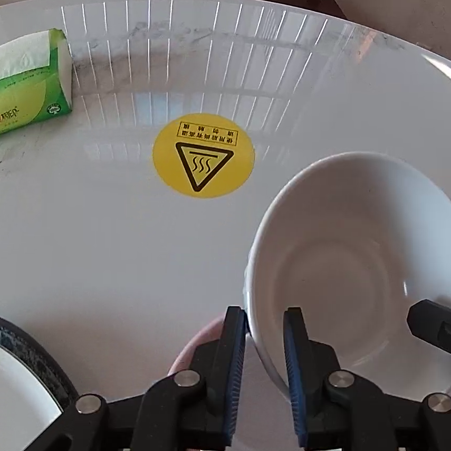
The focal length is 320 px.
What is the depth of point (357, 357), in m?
0.156
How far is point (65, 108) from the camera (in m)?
0.270
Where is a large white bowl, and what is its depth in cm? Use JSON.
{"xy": [366, 256], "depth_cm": 16.8}
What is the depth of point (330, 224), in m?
0.159
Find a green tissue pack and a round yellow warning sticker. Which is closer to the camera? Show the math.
Green tissue pack: pixel (10, 97), depth ≈ 21.8 cm
Round yellow warning sticker: pixel (203, 154), depth ≈ 29.8 cm
Comparison: 21.8 < 29.8
Answer: green tissue pack
